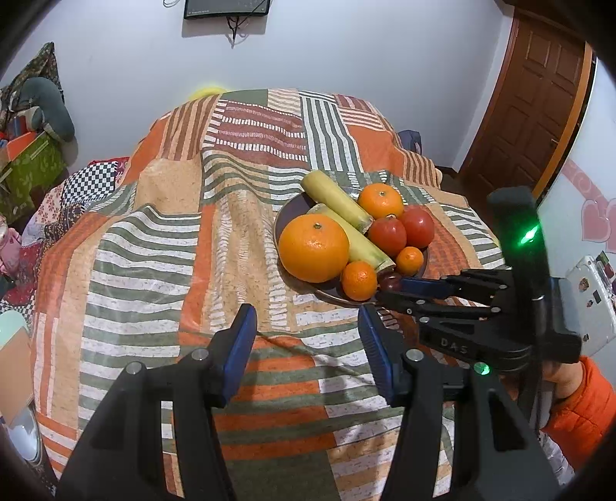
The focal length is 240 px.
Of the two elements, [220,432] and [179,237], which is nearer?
[220,432]

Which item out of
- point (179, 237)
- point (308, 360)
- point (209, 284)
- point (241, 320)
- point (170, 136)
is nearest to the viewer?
point (241, 320)

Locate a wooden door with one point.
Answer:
(531,108)

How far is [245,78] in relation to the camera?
3.114ft

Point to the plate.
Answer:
[287, 216]

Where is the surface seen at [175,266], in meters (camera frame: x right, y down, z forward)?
(-0.143, 0.019, 0.225)

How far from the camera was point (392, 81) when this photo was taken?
115.5cm

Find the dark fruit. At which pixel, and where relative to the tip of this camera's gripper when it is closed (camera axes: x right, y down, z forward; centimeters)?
[390, 281], offset (8.0, -0.2, 9.2)

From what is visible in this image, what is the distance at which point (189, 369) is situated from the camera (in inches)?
2.61

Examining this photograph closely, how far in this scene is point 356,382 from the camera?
167 millimetres

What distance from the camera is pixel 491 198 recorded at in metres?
0.09

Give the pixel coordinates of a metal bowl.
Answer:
(23, 436)

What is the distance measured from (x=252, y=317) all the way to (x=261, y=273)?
12.8 cm

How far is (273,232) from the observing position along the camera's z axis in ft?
0.88

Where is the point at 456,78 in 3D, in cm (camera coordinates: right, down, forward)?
(112.9, -129.4, 118.3)

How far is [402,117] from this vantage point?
1.40 meters

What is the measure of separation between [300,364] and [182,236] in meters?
0.20

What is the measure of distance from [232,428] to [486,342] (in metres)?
0.17

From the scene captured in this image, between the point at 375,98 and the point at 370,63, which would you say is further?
the point at 375,98

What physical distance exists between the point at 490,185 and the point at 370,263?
211.7 cm

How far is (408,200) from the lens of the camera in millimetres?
376
